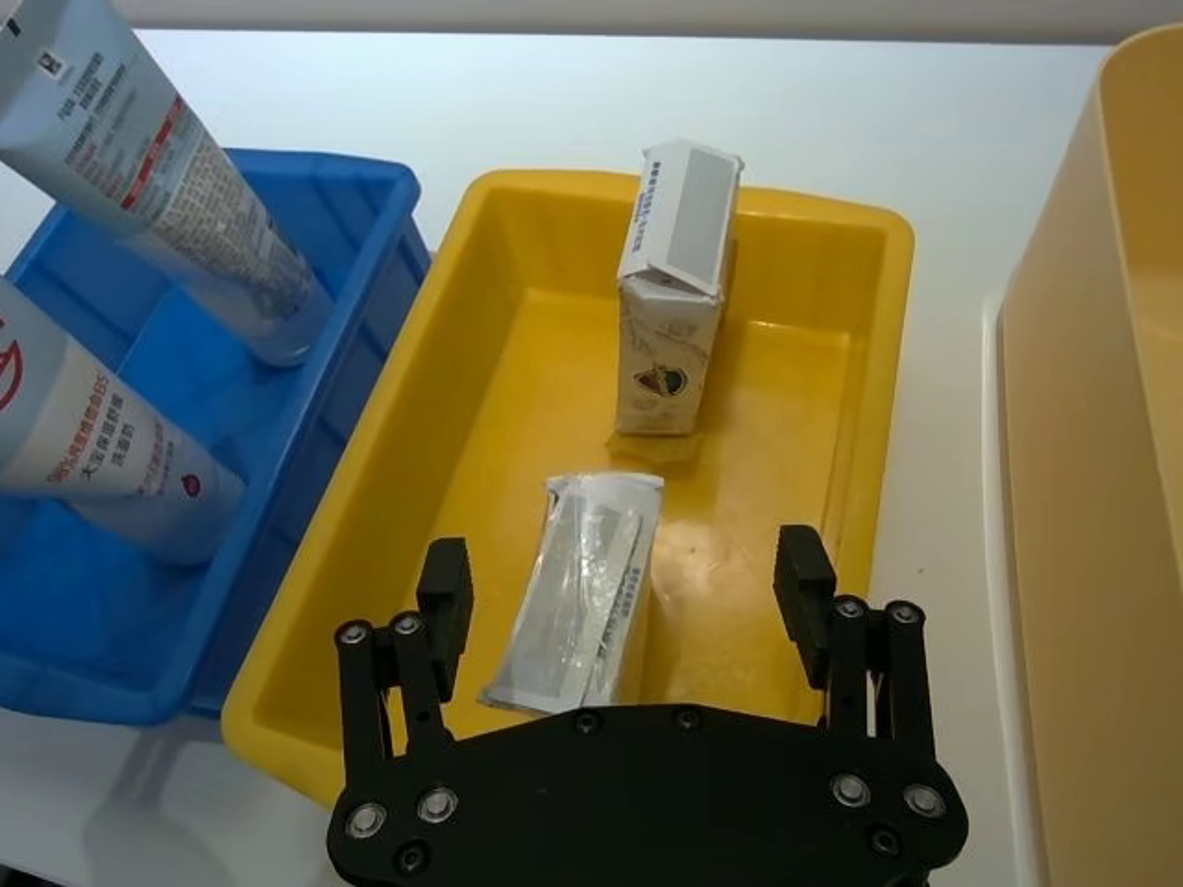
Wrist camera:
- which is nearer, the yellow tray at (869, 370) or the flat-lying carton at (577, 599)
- The flat-lying carton.
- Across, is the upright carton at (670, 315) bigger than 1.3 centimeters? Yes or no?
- Yes.
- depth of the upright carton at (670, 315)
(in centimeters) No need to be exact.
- 23 centimeters.
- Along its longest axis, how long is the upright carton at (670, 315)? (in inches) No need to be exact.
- 5 inches.
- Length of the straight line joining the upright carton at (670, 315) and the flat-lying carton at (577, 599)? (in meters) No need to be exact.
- 0.10 meters.
